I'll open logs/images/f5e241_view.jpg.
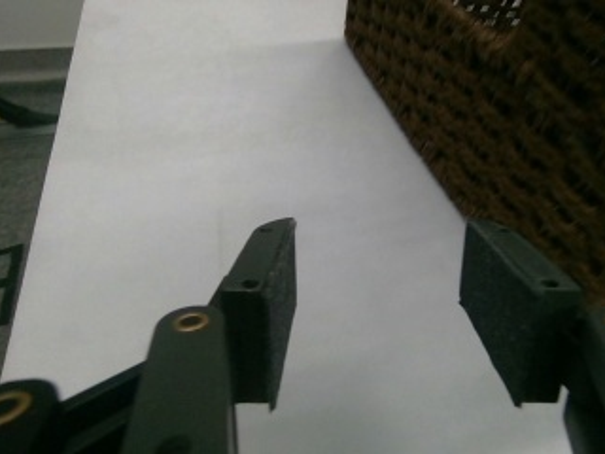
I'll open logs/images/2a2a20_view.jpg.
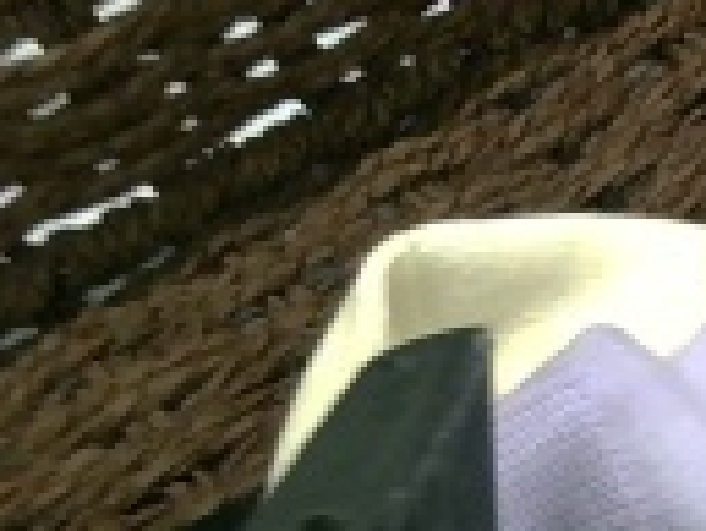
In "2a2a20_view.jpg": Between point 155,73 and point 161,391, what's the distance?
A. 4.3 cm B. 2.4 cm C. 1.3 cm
A
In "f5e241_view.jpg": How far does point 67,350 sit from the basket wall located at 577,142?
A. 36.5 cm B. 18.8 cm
B
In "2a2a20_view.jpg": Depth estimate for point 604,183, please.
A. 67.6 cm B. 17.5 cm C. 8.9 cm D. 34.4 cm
B
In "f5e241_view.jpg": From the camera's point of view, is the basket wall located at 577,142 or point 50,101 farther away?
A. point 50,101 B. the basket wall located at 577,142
A
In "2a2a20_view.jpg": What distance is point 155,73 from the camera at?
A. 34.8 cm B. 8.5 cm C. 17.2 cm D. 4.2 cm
C
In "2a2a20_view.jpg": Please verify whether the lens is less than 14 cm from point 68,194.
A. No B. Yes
A
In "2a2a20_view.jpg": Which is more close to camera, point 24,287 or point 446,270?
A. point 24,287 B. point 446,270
B
